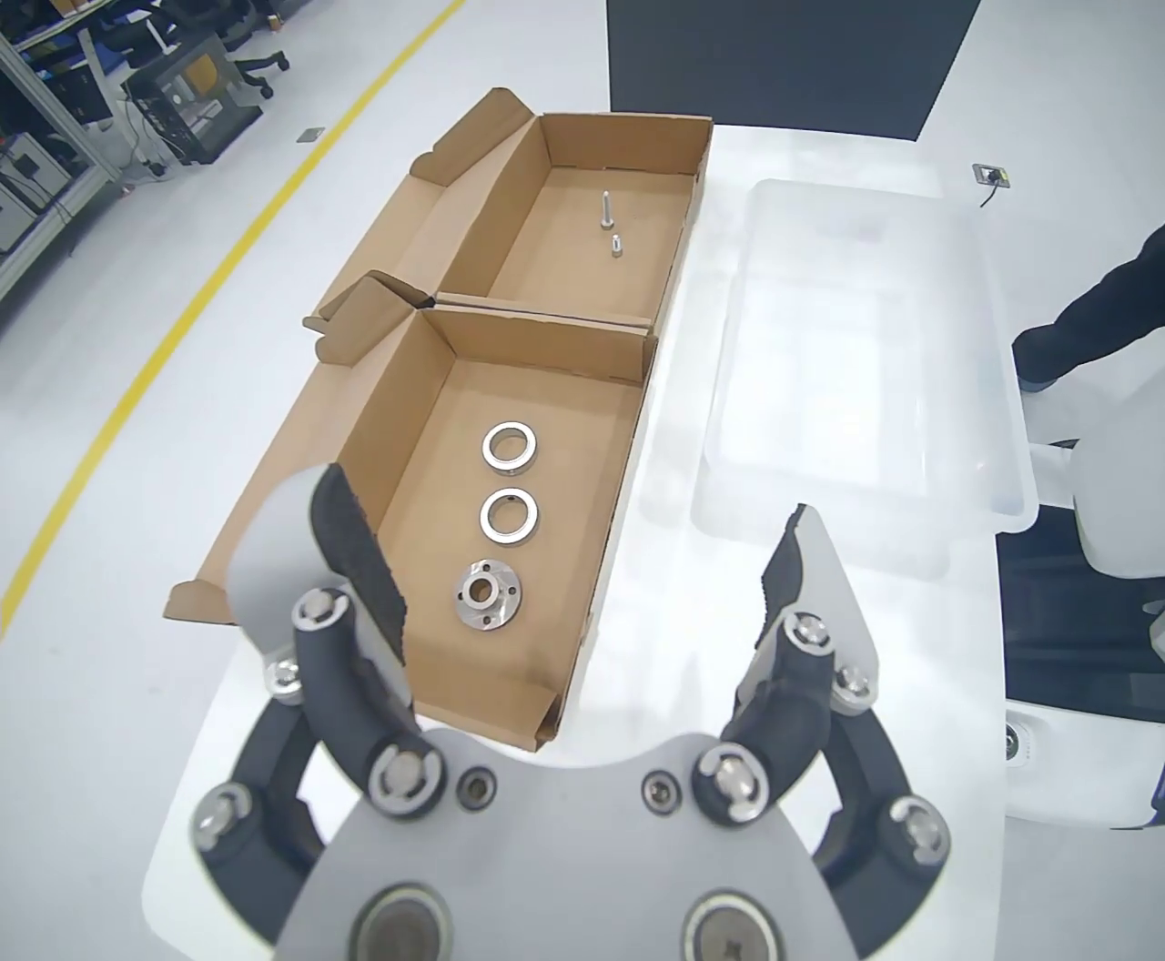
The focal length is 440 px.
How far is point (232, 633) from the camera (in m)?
1.092
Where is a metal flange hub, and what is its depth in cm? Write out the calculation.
Location: (487, 595)
Opposite edges: (489, 560), (489, 631)
Apparent span = 631 - 560 = 71 px
True span ≈ 5.7 cm
Depth = focal length × true span / apparent span = 440 × 5.7 / 71 = 35.3 cm
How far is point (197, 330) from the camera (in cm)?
157.2
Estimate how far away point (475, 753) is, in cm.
6.1
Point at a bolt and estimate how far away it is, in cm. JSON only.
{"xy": [607, 214], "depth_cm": 50.3}
